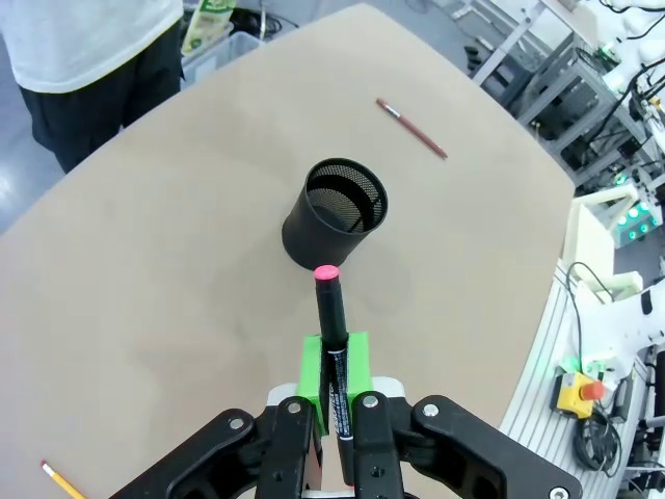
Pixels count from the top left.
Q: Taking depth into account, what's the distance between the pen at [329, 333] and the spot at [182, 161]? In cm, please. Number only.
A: 35.2
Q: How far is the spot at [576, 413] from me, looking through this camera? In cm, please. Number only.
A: 58.6
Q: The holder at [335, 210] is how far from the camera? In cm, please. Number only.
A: 41.8
